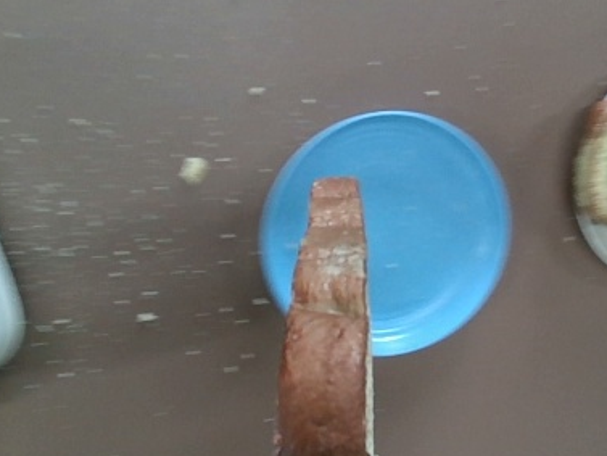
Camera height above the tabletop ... 19.1 inches
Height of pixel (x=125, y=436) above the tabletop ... 0.0 inches
